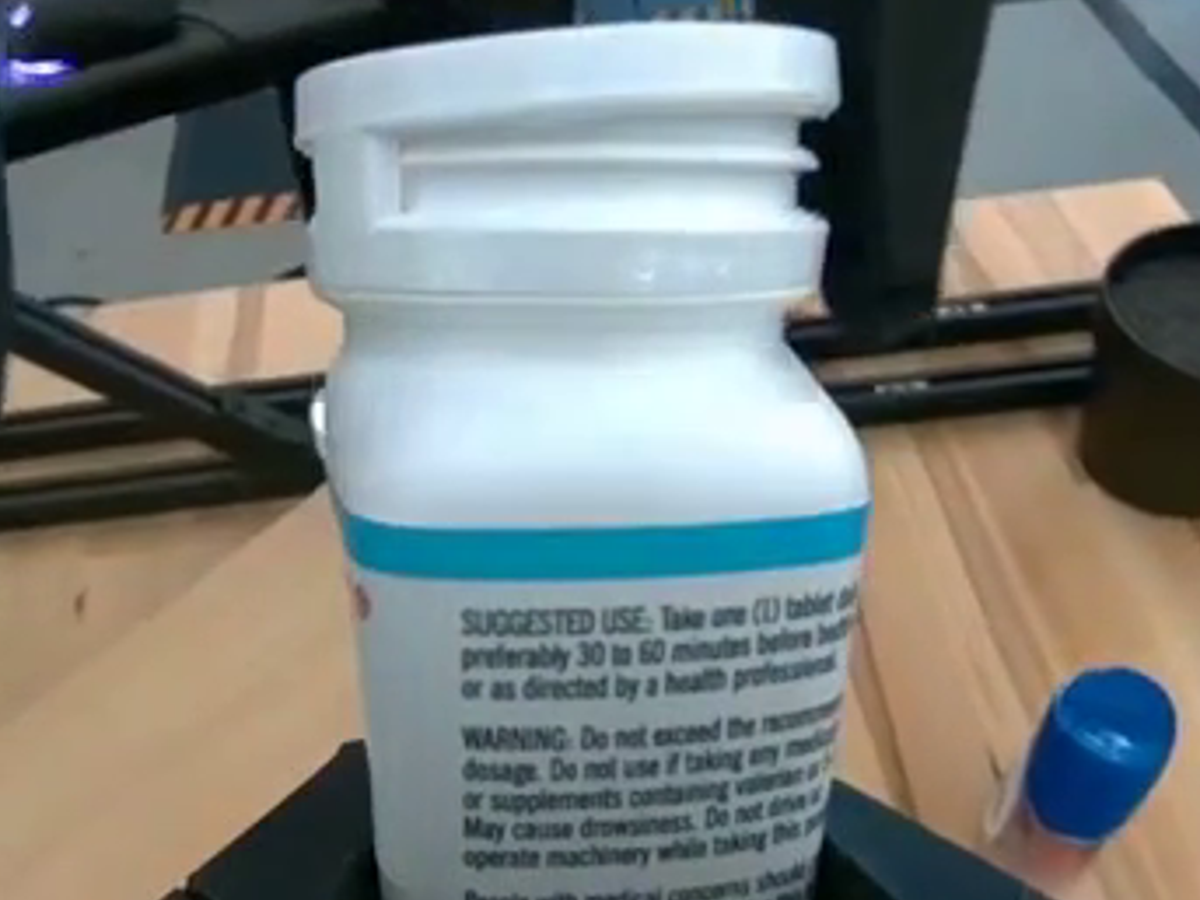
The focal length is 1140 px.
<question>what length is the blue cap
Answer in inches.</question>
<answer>I'd say 2.4 inches.</answer>
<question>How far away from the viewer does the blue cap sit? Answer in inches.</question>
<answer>The depth is 15.0 inches.</answer>
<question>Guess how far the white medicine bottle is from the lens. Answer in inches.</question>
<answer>2.8 inches.</answer>
